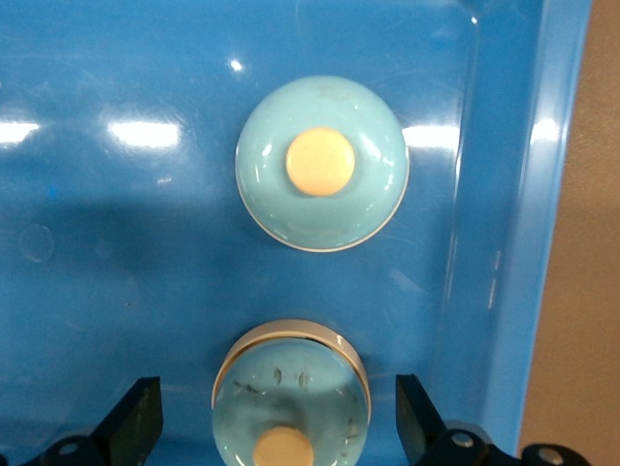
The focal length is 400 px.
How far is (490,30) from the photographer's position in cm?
14.4

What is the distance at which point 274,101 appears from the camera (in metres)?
0.13

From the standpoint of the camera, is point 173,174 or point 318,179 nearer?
point 318,179

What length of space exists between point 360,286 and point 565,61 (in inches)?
4.08

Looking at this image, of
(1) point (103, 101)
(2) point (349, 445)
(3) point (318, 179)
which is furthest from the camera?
(1) point (103, 101)

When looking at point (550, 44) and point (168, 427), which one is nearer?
point (550, 44)

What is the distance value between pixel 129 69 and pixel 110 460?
5.46 inches

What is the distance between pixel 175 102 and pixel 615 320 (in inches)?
7.91

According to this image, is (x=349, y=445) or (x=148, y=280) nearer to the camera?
(x=349, y=445)

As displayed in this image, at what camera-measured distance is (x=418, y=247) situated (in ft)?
0.53

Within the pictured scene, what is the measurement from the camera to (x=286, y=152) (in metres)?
0.12

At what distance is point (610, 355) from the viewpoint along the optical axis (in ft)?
0.55

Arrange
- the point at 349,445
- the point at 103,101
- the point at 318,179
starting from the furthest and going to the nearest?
the point at 103,101
the point at 349,445
the point at 318,179

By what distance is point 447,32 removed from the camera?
5.94 inches

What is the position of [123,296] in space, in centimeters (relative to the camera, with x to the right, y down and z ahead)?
(-8.0, 2.7, 17.0)

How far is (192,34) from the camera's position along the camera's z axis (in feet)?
0.51

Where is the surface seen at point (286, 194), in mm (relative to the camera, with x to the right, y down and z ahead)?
(-7, -12, 122)

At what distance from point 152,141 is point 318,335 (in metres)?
0.10

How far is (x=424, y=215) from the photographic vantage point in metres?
0.16

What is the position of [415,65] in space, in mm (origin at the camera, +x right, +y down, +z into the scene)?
(40, -64, 153)

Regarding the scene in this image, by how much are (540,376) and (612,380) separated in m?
0.03

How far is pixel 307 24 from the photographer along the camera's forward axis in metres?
0.15

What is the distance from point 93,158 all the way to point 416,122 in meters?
0.13
